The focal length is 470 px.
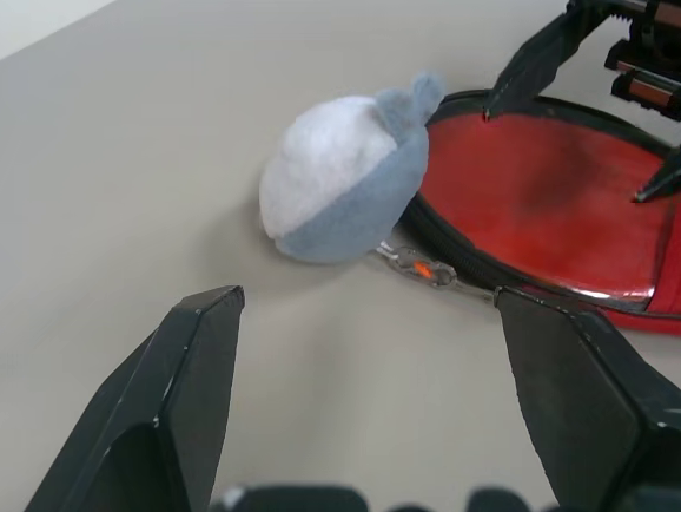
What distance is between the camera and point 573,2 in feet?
0.693

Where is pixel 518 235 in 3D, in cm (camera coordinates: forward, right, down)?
(22.8, 8.7, -1.0)

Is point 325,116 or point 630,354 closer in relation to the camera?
point 630,354

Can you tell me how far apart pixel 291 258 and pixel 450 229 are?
76 mm

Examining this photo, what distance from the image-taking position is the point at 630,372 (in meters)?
0.067

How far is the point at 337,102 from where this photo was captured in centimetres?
19.7

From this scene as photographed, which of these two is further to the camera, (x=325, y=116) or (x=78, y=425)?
(x=325, y=116)

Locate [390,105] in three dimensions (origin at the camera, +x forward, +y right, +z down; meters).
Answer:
(0.184, 0.020, -0.059)

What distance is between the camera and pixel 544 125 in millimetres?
296

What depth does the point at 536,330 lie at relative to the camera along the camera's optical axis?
8.8 cm

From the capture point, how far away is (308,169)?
19.0 centimetres

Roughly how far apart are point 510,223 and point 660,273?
7.1 centimetres

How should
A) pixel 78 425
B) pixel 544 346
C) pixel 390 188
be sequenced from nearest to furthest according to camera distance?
pixel 78 425 → pixel 544 346 → pixel 390 188

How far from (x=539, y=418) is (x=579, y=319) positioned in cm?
2.1

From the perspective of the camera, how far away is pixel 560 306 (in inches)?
3.24

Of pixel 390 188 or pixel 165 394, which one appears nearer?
pixel 165 394

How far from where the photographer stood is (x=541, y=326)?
0.282ft

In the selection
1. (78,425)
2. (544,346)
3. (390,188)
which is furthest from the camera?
(390,188)

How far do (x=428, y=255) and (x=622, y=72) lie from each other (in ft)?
0.408

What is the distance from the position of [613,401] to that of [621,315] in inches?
6.64

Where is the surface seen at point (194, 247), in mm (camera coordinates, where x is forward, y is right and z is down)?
(221, -70, -4)

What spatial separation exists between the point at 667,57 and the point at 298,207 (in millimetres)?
175

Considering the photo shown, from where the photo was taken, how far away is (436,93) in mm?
191
